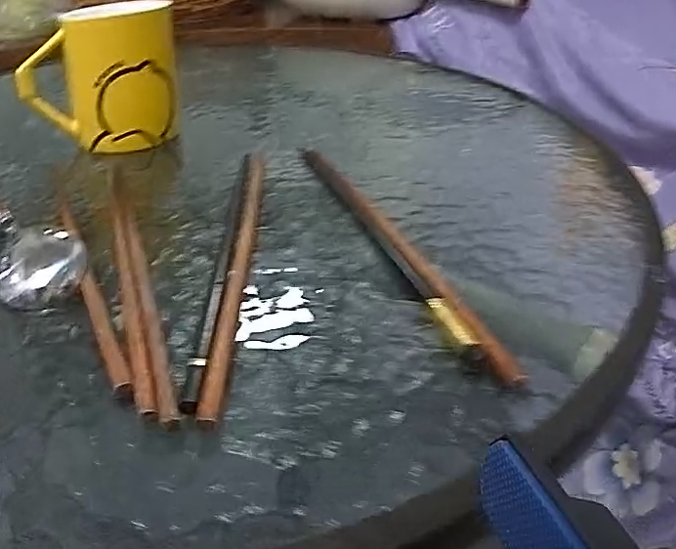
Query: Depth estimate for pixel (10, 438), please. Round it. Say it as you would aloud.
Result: eighteen centimetres
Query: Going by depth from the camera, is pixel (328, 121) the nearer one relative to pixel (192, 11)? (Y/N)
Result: Y
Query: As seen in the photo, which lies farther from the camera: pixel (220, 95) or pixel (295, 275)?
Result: pixel (220, 95)
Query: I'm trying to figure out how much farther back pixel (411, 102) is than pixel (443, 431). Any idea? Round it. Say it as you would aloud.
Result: thirty-five centimetres
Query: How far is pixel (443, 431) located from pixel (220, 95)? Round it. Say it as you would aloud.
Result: forty-four centimetres
